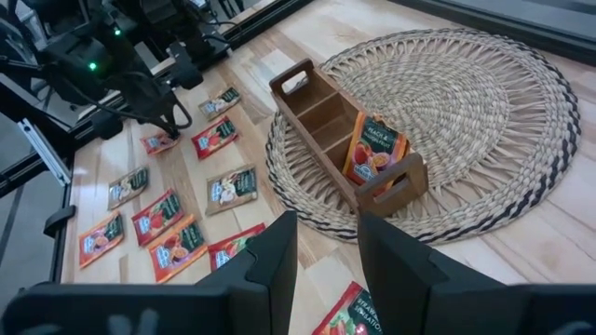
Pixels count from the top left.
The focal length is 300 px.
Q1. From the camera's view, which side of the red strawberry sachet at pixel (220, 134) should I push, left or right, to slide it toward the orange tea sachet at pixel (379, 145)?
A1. left

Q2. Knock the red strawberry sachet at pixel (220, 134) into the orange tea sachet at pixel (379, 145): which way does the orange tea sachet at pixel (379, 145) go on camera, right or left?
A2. right

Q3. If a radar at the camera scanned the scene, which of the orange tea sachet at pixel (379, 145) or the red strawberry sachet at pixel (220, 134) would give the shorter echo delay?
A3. the orange tea sachet

